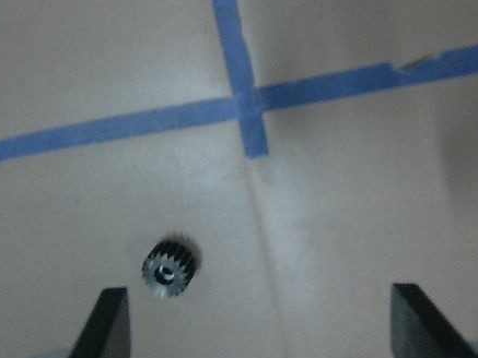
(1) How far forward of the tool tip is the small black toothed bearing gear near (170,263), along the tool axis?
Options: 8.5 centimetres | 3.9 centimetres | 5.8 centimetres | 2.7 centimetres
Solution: 5.8 centimetres
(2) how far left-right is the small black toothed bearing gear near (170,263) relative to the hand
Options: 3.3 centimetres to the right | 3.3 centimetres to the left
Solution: 3.3 centimetres to the left
